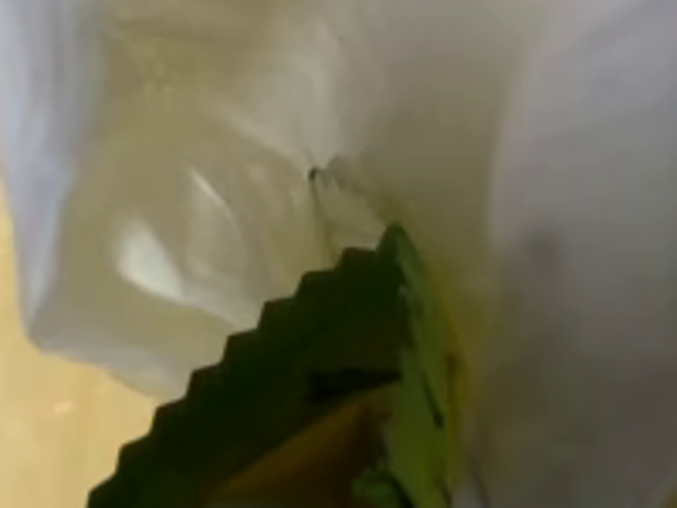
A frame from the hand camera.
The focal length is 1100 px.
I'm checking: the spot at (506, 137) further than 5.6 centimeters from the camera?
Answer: Yes.
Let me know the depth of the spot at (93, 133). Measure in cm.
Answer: About 9.9 centimeters.
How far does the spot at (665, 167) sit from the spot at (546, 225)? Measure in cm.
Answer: About 1.2 centimeters.
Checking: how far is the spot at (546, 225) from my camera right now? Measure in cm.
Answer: About 9.6 centimeters.
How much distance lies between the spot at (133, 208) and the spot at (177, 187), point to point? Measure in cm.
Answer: About 0.4 centimeters.
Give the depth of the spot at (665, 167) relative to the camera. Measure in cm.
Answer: About 9.4 centimeters.
